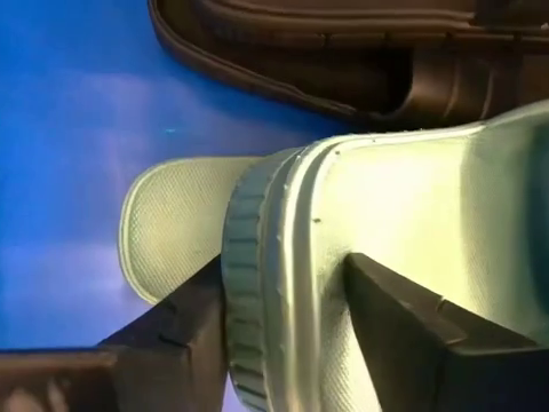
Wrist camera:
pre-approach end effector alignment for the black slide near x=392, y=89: 58 mm to the right / 43 mm up
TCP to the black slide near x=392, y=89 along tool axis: 114 mm
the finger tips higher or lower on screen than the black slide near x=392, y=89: lower
